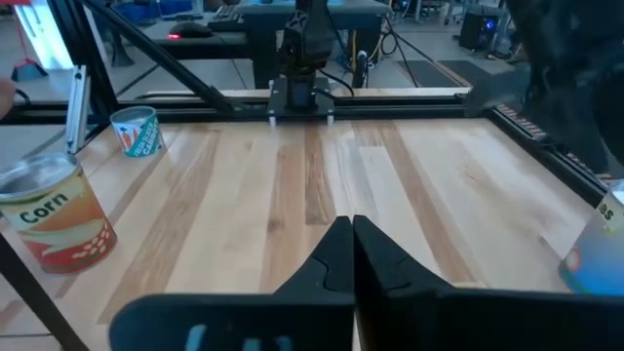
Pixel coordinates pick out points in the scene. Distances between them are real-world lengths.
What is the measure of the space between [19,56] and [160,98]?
4115mm

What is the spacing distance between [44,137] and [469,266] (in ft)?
2.233

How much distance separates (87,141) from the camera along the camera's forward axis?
0.526 m

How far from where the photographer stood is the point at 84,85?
0.516 m

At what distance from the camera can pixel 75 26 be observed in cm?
48.7

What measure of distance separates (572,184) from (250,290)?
43.9 centimetres

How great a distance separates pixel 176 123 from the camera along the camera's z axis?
59.3 cm

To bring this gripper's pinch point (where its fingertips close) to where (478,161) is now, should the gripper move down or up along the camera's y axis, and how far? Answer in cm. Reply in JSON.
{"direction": "up", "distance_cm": 4.3}

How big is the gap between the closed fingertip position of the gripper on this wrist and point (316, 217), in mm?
266

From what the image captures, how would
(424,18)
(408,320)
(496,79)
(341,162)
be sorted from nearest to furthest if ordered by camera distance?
(408,320), (496,79), (341,162), (424,18)

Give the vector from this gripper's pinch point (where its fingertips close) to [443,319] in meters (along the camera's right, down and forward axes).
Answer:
(0.006, 0.000, -0.068)

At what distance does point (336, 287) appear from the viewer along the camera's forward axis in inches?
2.37

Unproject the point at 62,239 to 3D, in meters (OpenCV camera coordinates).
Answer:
(-0.225, 0.055, 0.282)

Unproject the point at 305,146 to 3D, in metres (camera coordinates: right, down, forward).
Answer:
(-0.013, -0.050, 0.519)

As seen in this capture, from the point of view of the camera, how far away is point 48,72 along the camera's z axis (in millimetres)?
3424

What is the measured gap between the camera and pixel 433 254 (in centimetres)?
32.6

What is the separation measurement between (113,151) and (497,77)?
531mm

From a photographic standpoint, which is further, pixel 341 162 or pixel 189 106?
pixel 189 106

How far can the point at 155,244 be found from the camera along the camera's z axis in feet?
1.102

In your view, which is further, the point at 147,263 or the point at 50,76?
the point at 50,76

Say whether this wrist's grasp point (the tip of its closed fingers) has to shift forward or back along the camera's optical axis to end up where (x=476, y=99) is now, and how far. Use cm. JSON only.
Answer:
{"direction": "forward", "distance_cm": 16.8}

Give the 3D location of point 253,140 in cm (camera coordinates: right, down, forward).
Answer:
(-10.0, -6.2, 53.5)

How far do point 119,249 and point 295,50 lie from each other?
0.389 m

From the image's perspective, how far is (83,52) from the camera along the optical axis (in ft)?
1.668

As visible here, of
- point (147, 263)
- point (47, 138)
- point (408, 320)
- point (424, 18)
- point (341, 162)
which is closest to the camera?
point (408, 320)

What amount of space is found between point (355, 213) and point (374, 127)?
249mm
